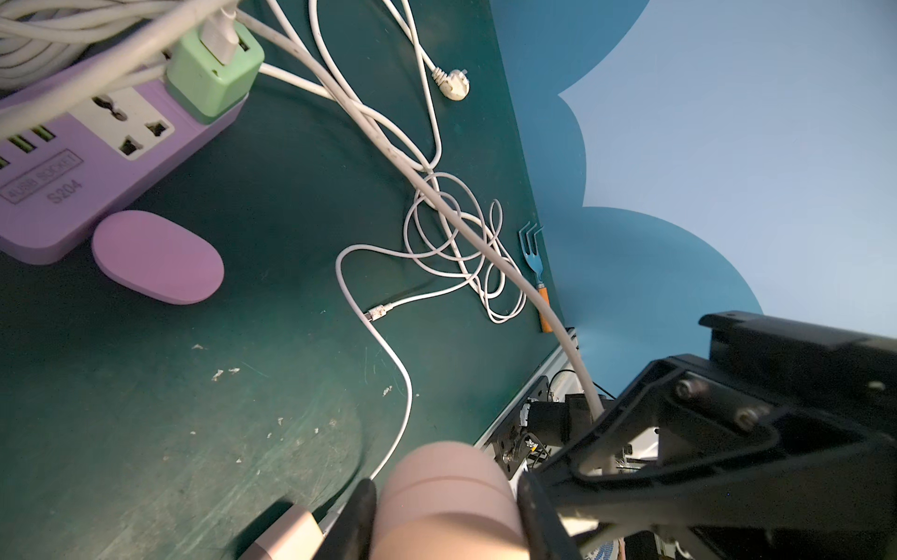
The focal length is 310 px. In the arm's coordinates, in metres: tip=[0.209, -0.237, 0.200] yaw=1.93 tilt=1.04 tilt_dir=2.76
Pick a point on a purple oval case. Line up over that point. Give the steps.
Purple oval case: at (155, 257)
Where the gripper would land: (442, 482)
Gap right in the image ≈ -0.059 m
Gap up in the image ≈ 0.093 m
Image right, in the arm's axes = (cos(yaw), sin(yaw)) = (cos(1.93), sin(1.93)) = (-0.352, 0.936)
Image up, in the arm's axes = (-sin(yaw), cos(yaw)) = (-0.936, -0.352)
Move = gap right * image right + gap up * image up = -0.059 * (-0.352, 0.936) + 0.093 * (-0.936, -0.352) = (-0.066, -0.088) m
New position = tip + move = (0.209, -0.237) + (-0.066, -0.088) = (0.143, -0.325) m
Length of the move = sqrt((-0.066)^2 + (-0.088)^2) = 0.110 m
Lined up to begin with (within 0.02 m)? 0.110 >= 0.02, so no
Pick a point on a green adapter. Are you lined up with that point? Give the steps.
Green adapter: at (214, 73)
Where the gripper would land: (442, 482)
Gap right in the image ≈ -0.055 m
Gap up in the image ≈ 0.179 m
Image right, in the arm's axes = (cos(yaw), sin(yaw)) = (cos(1.93), sin(1.93)) = (-0.352, 0.936)
Image up, in the arm's axes = (-sin(yaw), cos(yaw)) = (-0.936, -0.352)
Move = gap right * image right + gap up * image up = -0.055 * (-0.352, 0.936) + 0.179 * (-0.936, -0.352) = (-0.148, -0.114) m
New position = tip + move = (0.209, -0.237) + (-0.148, -0.114) = (0.061, -0.351) m
Length of the move = sqrt((-0.148)^2 + (-0.114)^2) = 0.187 m
Lined up (within 0.02 m)? 0.187 >= 0.02, so no
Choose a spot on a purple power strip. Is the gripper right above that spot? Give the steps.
Purple power strip: at (97, 160)
Where the gripper would land: (442, 482)
Gap right in the image ≈ -0.087 m
Gap up in the image ≈ 0.131 m
Image right, in the arm's axes = (cos(yaw), sin(yaw)) = (cos(1.93), sin(1.93)) = (-0.352, 0.936)
Image up, in the arm's axes = (-sin(yaw), cos(yaw)) = (-0.936, -0.352)
Move = gap right * image right + gap up * image up = -0.087 * (-0.352, 0.936) + 0.131 * (-0.936, -0.352) = (-0.092, -0.128) m
New position = tip + move = (0.209, -0.237) + (-0.092, -0.128) = (0.117, -0.365) m
Length of the move = sqrt((-0.092)^2 + (-0.128)^2) = 0.158 m
Lined up (within 0.02 m)? 0.158 >= 0.02, so no
